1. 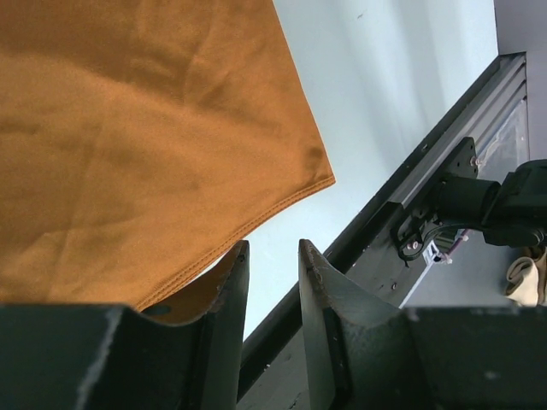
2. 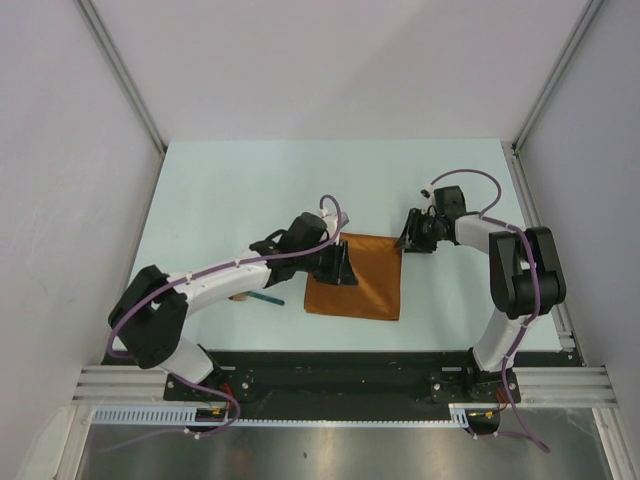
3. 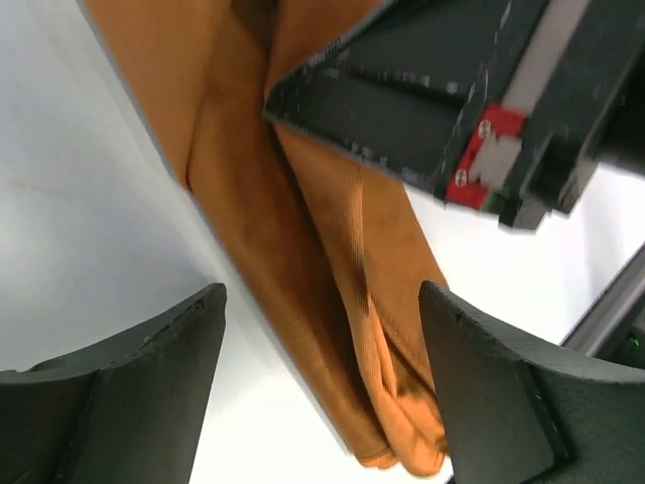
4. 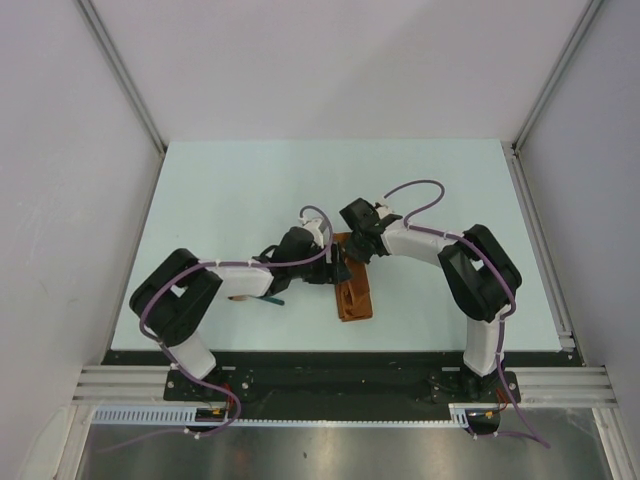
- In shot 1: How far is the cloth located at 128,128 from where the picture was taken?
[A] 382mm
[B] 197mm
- [B] 197mm
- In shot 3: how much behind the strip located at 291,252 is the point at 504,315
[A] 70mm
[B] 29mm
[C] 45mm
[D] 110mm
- [D] 110mm
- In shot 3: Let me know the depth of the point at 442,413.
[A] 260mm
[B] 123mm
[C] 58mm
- [B] 123mm
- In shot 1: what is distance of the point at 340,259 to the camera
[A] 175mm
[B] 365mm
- [B] 365mm
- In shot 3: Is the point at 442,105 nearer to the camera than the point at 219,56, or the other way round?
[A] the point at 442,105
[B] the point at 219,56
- [A] the point at 442,105
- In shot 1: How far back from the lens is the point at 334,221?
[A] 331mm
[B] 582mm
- [A] 331mm
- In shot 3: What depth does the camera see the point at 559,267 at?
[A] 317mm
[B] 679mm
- [A] 317mm
